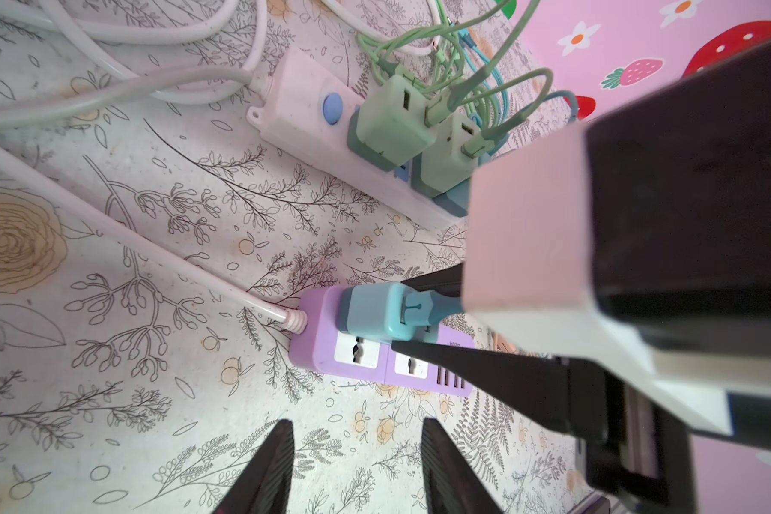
Query: How far do I need to slide sideways to line up with the purple power strip at pixel 312,345? [inches] No need to be exact. Return JSON. Positive means right.
Result: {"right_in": -1}
Query: Does the white power strip at pixel 290,122 lie on the left-hand or right-hand side of the gripper? Return JSON.
Result: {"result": "left"}
Query: How far should I advance the hand so its fingertips are level with the white power strip at pixel 290,122? [inches] No need to be exact. Return JSON.
Result: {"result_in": 5}
